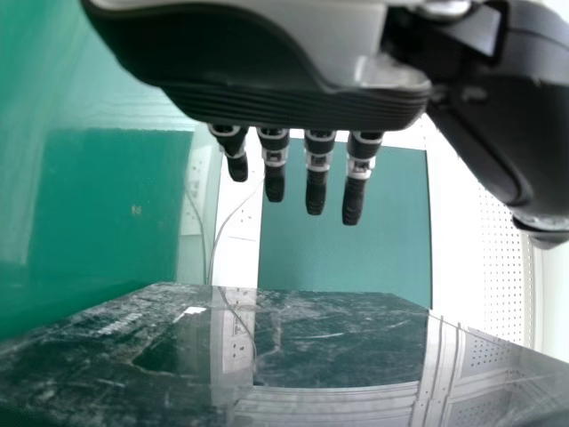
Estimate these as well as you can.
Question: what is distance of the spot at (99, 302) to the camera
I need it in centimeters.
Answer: ~28.1 cm

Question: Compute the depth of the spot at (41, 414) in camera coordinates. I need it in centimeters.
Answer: ~8.7 cm

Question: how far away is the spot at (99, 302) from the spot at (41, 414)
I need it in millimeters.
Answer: ~215 mm

